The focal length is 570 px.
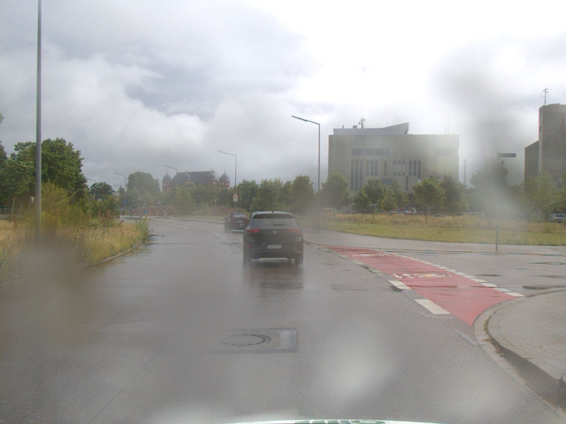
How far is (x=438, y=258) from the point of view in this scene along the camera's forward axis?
18890 millimetres

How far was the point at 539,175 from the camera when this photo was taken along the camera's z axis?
65.1 meters

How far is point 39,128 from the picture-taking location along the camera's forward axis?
54.0 feet

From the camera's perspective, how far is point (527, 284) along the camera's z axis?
12.2 metres

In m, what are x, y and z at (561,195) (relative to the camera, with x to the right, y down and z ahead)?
(28.02, -1.55, 56.13)

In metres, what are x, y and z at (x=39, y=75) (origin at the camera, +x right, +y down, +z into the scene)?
(-6.84, -3.68, 16.41)

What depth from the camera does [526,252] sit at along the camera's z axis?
21.7 m

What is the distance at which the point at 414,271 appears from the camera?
585 inches

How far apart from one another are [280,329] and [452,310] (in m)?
2.91

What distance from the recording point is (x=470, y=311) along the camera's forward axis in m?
8.65

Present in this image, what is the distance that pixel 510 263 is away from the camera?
54.9 feet

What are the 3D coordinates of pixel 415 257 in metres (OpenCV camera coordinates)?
(4.46, 1.47, 19.07)

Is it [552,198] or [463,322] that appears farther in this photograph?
[552,198]

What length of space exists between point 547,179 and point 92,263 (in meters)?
59.8

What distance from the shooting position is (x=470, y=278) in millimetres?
13113

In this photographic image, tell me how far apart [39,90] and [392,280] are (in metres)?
11.0

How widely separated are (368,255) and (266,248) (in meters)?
6.32

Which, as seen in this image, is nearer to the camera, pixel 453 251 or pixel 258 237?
pixel 258 237

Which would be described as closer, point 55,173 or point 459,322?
point 459,322

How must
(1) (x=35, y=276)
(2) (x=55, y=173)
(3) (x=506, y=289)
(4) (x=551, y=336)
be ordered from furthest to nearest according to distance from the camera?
(2) (x=55, y=173)
(1) (x=35, y=276)
(3) (x=506, y=289)
(4) (x=551, y=336)

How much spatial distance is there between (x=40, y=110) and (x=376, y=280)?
10.4m

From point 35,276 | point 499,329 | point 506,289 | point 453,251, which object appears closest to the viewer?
point 499,329

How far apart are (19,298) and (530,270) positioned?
1247 centimetres
